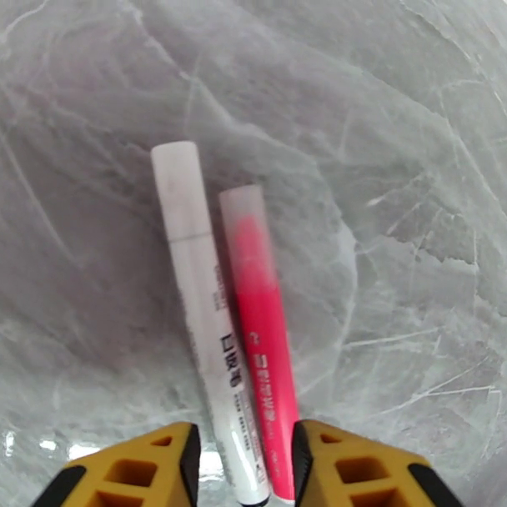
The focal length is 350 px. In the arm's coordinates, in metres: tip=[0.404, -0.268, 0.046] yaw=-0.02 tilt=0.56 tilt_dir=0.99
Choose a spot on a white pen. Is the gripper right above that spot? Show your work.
White pen: pixel (203, 318)
Spot straight below the gripper: (233, 403)
Offset right in the picture ≈ -0.010 m
Offset up in the picture ≈ 0.031 m
Picture right, in the arm's axes = (cos(yaw), sin(yaw)) = (cos(-0.02), sin(-0.02)) = (1.000, -0.020)
Picture up, in the arm's axes = (-sin(yaw), cos(yaw)) = (0.020, 1.000)
Move = offset right × picture right + offset up × picture up = -0.010 × (1.000, -0.020) + 0.031 × (0.020, 1.000) = (-0.009, 0.031) m
Goal = tip + move = (0.404, -0.268) + (-0.009, 0.031) = (0.395, -0.237) m
Distance to move = √((-0.009)² + 0.031²) = 0.032 m
Lined up (within 0.02 m)? 0.032 ≥ 0.02, so no
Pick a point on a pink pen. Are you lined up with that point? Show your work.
Pink pen: pixel (263, 333)
Spot straight below the gripper: (233, 403)
Offset right in the picture ≈ 0.012 m
Offset up in the picture ≈ 0.023 m
Picture right, in the arm's axes = (cos(yaw), sin(yaw)) = (cos(-0.02), sin(-0.02)) = (1.000, -0.020)
Picture up, in the arm's axes = (-sin(yaw), cos(yaw)) = (0.020, 1.000)
Move = offset right × picture right + offset up × picture up = 0.012 × (1.000, -0.020) + 0.023 × (0.020, 1.000) = (0.012, 0.023) m
Goal = tip + move = (0.404, -0.268) + (0.012, 0.023) = (0.416, -0.245) m
Distance to move = √(0.012² + 0.023²) = 0.026 m
Lined up (within 0.02 m)? 0.026 ≥ 0.02, so no
